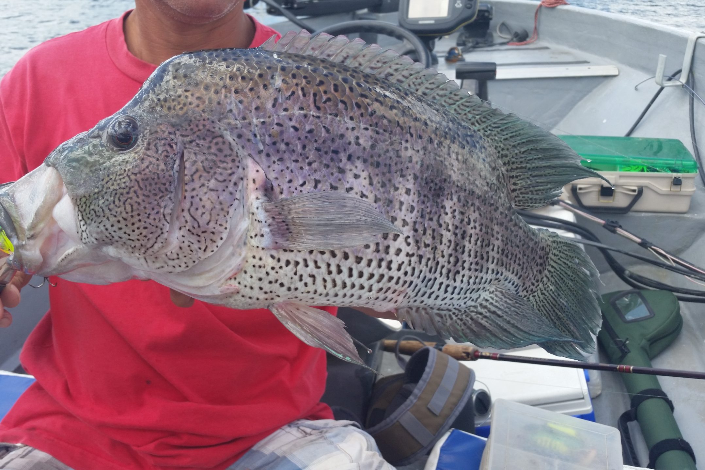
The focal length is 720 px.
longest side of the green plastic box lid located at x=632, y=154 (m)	0.27
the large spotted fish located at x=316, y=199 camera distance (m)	0.64
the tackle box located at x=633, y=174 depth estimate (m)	1.37
